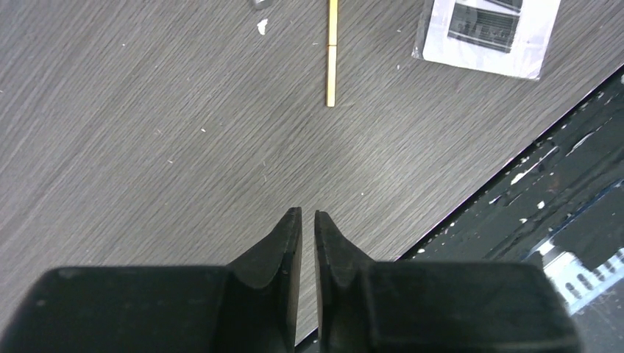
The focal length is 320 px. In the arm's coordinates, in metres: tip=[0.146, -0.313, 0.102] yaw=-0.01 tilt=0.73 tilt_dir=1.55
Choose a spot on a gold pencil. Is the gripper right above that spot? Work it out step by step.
Gold pencil: at (332, 31)
Spot straight below the gripper: (307, 185)
Offset right in the picture ≈ 0.016 m
Offset up in the picture ≈ 0.106 m
Picture right, in the arm's axes = (cos(yaw), sin(yaw)) = (cos(-0.01), sin(-0.01)) = (1.000, -0.010)
Picture up, in the arm's axes = (-sin(yaw), cos(yaw)) = (0.010, 1.000)
Move = offset right · picture right + offset up · picture up = 0.016 · (1.000, -0.010) + 0.106 · (0.010, 1.000) = (0.017, 0.106) m
New position = tip + move = (0.146, -0.313) + (0.017, 0.106) = (0.163, -0.207) m
Length of the move = √(0.017² + 0.106²) = 0.107 m
Lined up (within 0.02 m)? 0.107 ≥ 0.02, so no
